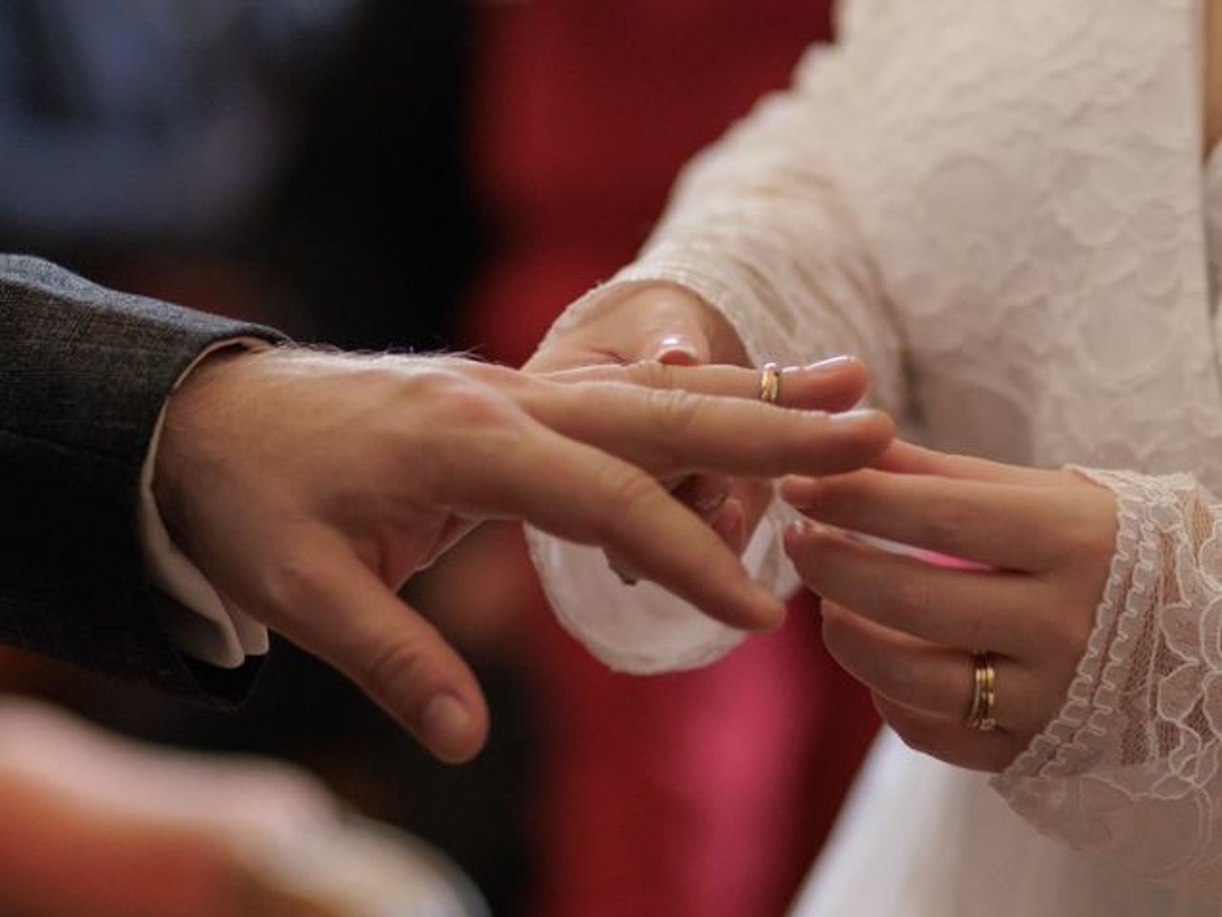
<question>From the camera's point of view, which is nearer: the shirt cuff at (184, 579) or pixel (1133, 48)?</question>
<answer>shirt cuff at (184, 579)</answer>
<question>How far into the scene is the ring on finger at (982, 694), counting from the camera in millimetres? Leave out the unit.</question>
<answer>590</answer>
<question>Hey, which is nearer the camera, pixel (997, 362) or pixel (438, 415)?</question>
<answer>pixel (438, 415)</answer>
<question>Checking: how far is pixel (1131, 216) from my camera right now in millimetres? Leave out the unit.</question>
<answer>678</answer>
